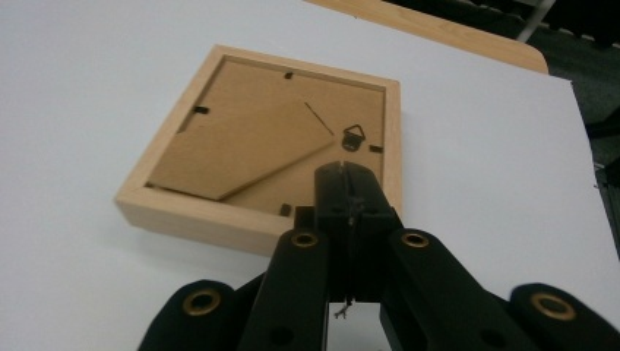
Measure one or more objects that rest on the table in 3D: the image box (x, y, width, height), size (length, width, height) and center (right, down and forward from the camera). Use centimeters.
wooden picture frame: [116, 45, 286, 211], [12.1, 12.0, 3.1], [-1.4, -1.5, 17.7] cm

